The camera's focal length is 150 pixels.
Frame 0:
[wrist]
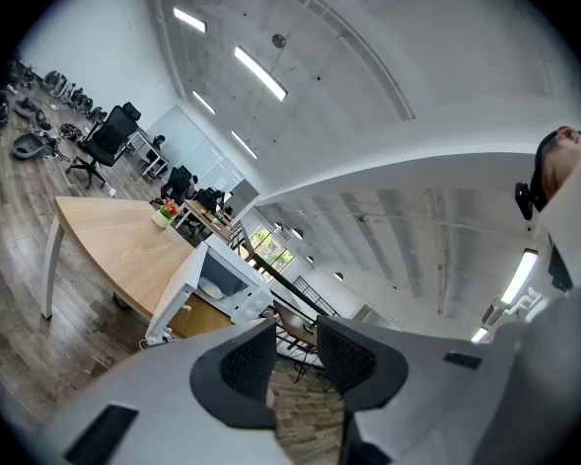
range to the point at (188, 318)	0.51m.
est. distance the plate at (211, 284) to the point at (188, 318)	0.28m.
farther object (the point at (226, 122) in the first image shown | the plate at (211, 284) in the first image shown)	The point at (226, 122) in the first image shown.
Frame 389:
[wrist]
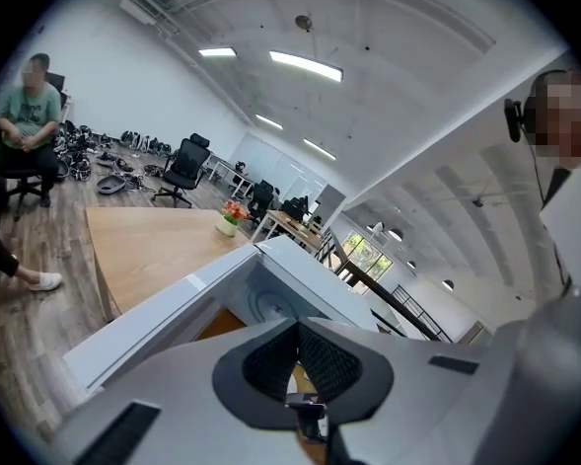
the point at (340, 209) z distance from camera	5.71m.
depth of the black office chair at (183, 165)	2.17m.
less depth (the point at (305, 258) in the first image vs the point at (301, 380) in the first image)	The point at (301, 380) in the first image.
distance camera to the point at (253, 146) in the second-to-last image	5.71m.
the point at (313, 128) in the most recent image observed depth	4.89m.
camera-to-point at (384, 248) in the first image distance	4.48m.
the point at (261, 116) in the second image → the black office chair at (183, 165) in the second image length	4.48m.
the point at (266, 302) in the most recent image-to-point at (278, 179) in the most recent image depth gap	5.39m.
